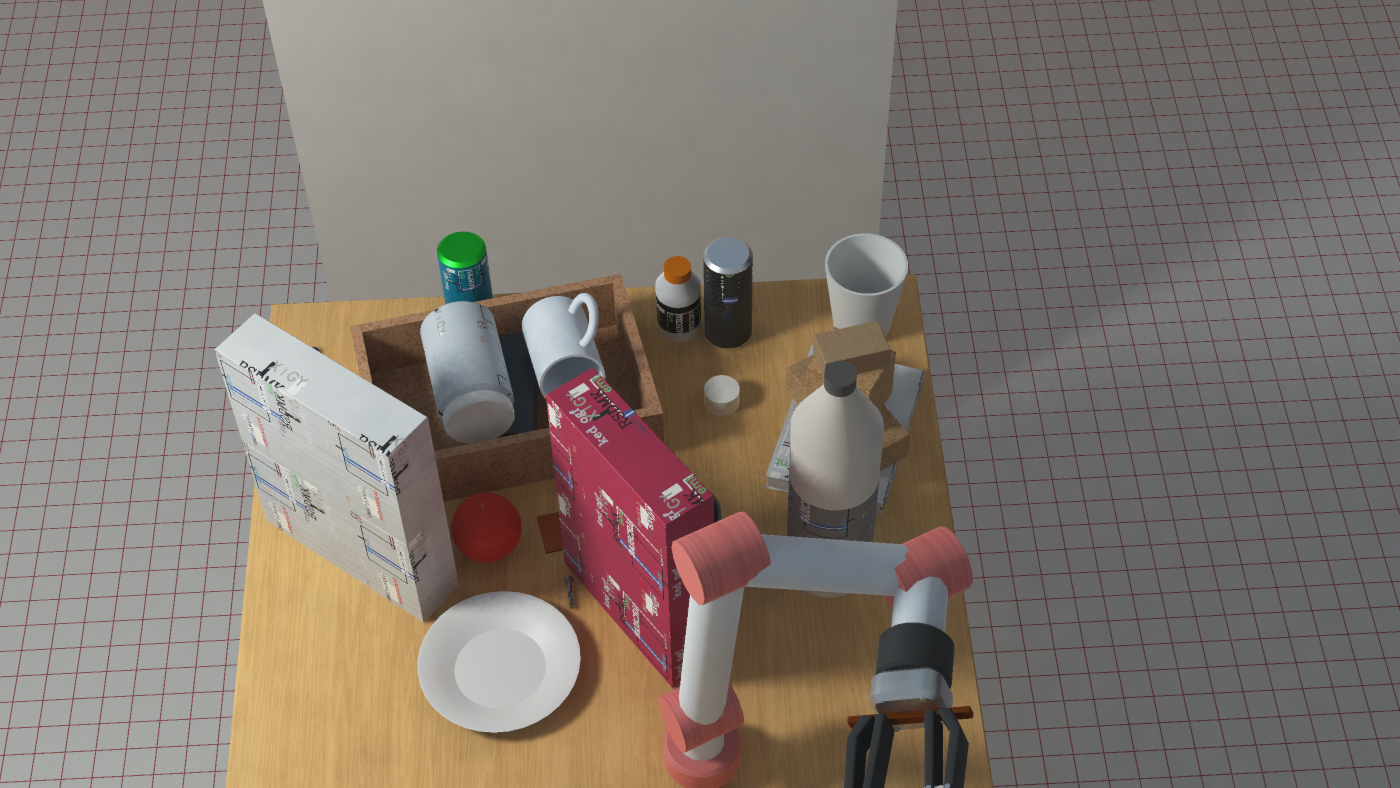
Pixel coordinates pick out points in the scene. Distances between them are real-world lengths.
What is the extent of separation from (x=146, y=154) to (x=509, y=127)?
4.176 feet

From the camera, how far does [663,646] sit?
2.066 m

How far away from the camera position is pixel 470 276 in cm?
229.6

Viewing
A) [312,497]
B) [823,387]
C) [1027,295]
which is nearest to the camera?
[823,387]

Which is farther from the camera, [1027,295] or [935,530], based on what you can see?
[1027,295]

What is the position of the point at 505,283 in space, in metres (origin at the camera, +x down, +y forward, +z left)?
(-0.152, 2.941, 0.268)

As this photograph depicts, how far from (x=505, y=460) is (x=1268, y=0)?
2.285 meters

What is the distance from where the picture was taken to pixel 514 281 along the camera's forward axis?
2.939 meters

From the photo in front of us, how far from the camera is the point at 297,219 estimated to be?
3646mm

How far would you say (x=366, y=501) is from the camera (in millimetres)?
2038

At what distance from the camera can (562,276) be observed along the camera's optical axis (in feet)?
9.632

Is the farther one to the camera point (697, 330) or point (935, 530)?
point (697, 330)

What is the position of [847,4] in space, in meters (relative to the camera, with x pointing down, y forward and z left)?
(-0.470, 2.573, -0.178)

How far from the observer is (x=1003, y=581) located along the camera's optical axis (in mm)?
3177

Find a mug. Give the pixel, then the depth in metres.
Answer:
[562,339], 2.230 metres

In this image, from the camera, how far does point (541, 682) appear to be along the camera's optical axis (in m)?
2.112

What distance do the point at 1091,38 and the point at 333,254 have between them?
1650 millimetres

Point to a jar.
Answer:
[468,372]

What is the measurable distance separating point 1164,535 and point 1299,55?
111.4 centimetres
